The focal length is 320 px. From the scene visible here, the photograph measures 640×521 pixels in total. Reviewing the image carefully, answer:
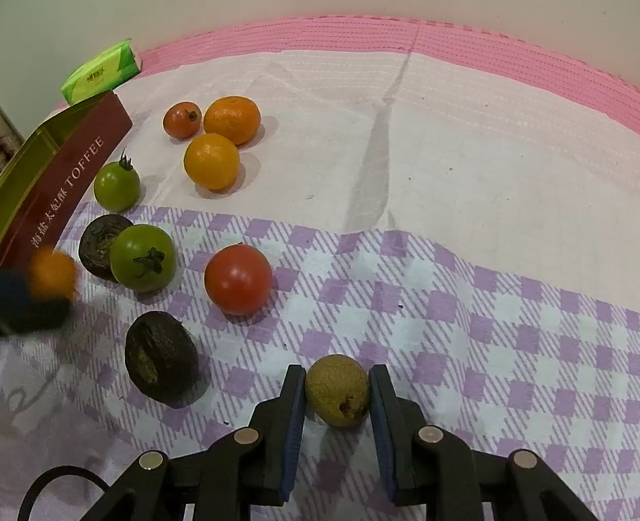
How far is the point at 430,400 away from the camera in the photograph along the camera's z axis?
111 millimetres

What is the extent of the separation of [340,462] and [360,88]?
262 mm

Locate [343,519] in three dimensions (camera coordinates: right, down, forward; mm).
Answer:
(8, 98, 92)

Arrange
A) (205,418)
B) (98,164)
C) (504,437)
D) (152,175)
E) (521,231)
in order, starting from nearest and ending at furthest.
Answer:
(504,437), (205,418), (521,231), (152,175), (98,164)

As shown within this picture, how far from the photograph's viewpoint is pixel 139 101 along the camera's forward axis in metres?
0.315

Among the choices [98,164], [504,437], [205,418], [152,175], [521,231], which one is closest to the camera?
[504,437]

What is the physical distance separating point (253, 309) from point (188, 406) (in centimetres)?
5.5

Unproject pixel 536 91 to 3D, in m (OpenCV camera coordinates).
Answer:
(0.210, -0.176, 0.229)

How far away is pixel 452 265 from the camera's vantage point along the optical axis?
13.7 centimetres

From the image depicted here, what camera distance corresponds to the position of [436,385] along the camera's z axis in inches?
4.48

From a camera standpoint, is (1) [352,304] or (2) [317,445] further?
(1) [352,304]

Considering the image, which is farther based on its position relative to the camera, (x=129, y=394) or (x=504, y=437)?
(x=129, y=394)

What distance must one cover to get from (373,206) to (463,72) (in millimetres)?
211

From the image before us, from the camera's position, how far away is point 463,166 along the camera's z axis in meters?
0.178

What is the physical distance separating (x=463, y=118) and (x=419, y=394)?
0.646ft

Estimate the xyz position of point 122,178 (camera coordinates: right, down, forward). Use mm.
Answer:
(-135, -60, 184)

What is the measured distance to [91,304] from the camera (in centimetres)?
16.2

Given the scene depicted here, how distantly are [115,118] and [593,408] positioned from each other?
0.431m

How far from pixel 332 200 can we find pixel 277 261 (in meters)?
0.047

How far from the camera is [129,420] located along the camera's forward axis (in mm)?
123

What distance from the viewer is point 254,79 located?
0.906ft

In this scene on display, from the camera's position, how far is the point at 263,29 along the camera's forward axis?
0.377 m

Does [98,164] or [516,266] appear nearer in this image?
[516,266]
